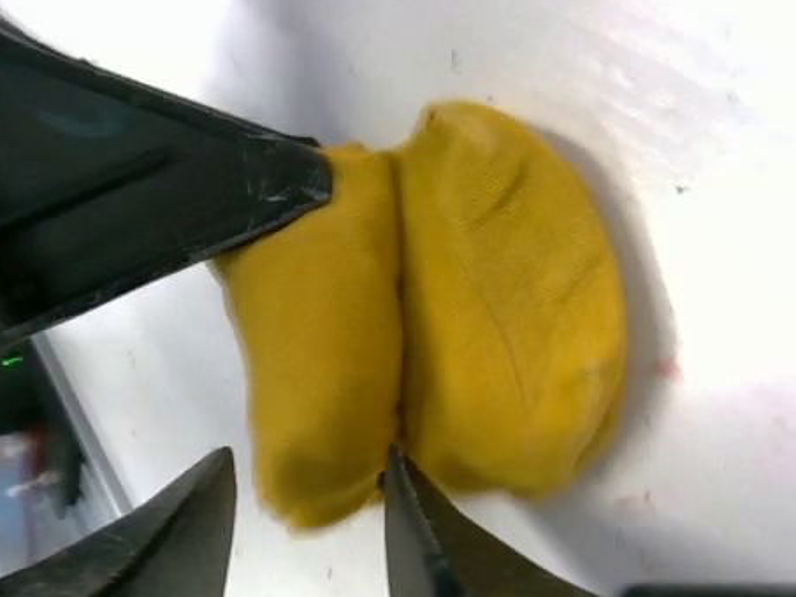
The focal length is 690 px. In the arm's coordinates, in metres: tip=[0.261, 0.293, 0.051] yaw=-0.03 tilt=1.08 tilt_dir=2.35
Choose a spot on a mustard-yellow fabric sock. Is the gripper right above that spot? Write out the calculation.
Mustard-yellow fabric sock: pixel (311, 290)
Going straight down, the gripper lands at: (347, 458)
Gap right in the image ≈ -0.011 m
Gap up in the image ≈ 0.037 m
Image right, in the arm's axes = (cos(yaw), sin(yaw)) = (cos(-0.03), sin(-0.03)) = (1.000, -0.030)
Image up, in the arm's axes = (-sin(yaw), cos(yaw)) = (0.030, 1.000)
Move = gap right · image right + gap up · image up = -0.011 · (1.000, -0.030) + 0.037 · (0.030, 1.000) = (-0.010, 0.037) m
New position = tip + move = (0.261, 0.293) + (-0.010, 0.037) = (0.251, 0.330) m
Length of the move = √((-0.010)² + 0.037²) = 0.038 m
Lined up (within 0.02 m)? 0.038 ≥ 0.02, so no
